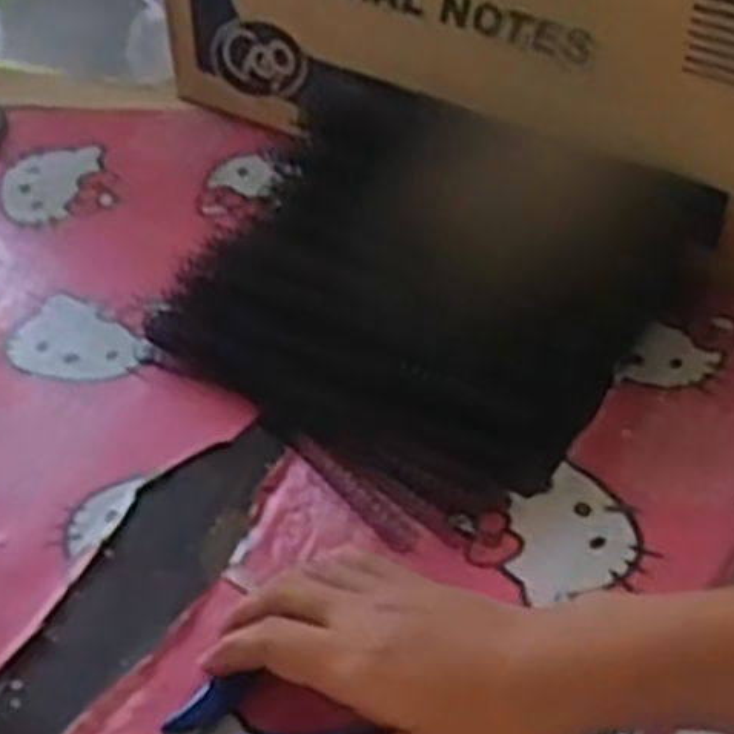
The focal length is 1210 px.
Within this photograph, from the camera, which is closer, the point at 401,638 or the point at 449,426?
the point at 401,638

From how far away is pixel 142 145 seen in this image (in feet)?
2.570

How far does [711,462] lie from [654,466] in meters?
0.026

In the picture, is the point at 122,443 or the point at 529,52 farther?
the point at 529,52

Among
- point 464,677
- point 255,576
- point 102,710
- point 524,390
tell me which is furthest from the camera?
point 524,390

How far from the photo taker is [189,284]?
62.2 cm

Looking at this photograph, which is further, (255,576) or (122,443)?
(122,443)

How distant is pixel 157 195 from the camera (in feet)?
2.442

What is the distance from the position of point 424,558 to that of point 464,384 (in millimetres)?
86

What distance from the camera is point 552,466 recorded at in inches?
21.39

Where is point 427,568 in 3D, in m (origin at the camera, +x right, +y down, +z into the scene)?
(0.026, 0.087, 0.513)

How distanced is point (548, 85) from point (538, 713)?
36.0 cm

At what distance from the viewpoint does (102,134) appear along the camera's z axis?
0.792 meters

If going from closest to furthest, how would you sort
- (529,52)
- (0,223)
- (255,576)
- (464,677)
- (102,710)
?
(464,677) < (102,710) < (255,576) < (529,52) < (0,223)

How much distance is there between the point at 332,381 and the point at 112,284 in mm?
167

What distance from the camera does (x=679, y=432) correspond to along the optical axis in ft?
1.845

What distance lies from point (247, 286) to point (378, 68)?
0.565 feet

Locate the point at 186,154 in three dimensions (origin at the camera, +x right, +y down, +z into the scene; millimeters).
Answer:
(-116, -136, 785)

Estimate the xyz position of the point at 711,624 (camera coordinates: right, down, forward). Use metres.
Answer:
(0.119, 0.089, 0.411)

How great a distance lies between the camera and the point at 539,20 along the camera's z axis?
620 mm

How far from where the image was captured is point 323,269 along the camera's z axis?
0.622 m

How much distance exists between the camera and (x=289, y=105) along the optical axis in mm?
761

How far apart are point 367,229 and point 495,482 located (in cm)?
16.8
